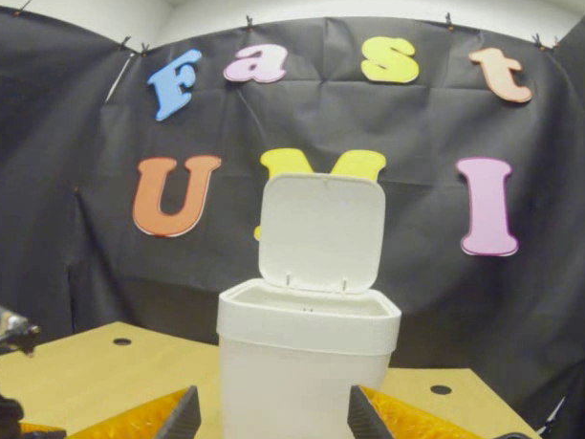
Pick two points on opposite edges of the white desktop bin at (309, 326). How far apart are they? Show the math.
Physical span ~ 18.4 cm
Opposite edges: (218, 317), (396, 332)
Span in pixels = sqrt((396 - 218)**2 + (332 - 317)**2) = 179 px
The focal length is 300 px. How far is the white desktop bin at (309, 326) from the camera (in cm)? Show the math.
Distance from the camera = focal length * physical span / span in pixels = 300 * 18.4 / 179 = 30.8 cm
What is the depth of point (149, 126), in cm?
96.0
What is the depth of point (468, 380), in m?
0.627
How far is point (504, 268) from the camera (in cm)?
64.7
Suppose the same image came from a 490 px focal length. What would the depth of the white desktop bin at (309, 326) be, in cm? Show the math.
Distance from the camera = focal length * physical span / span in pixels = 490 * 18.4 / 179 = 50.4 cm
